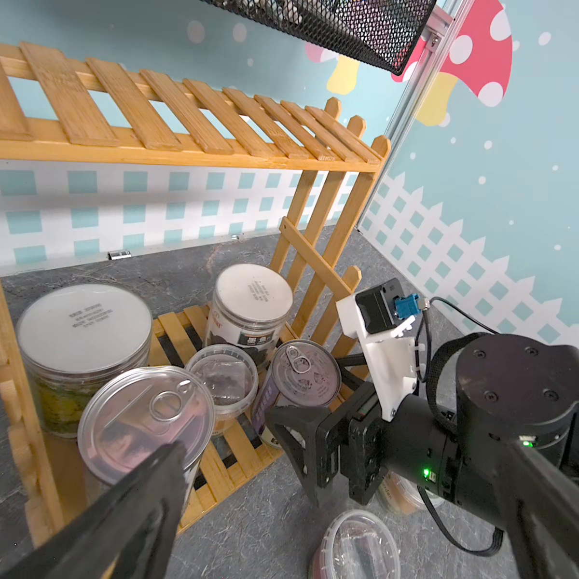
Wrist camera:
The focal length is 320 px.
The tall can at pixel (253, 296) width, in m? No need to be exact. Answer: 0.08 m
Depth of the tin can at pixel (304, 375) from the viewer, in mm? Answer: 325 mm
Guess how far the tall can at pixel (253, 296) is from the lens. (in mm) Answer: 346 mm
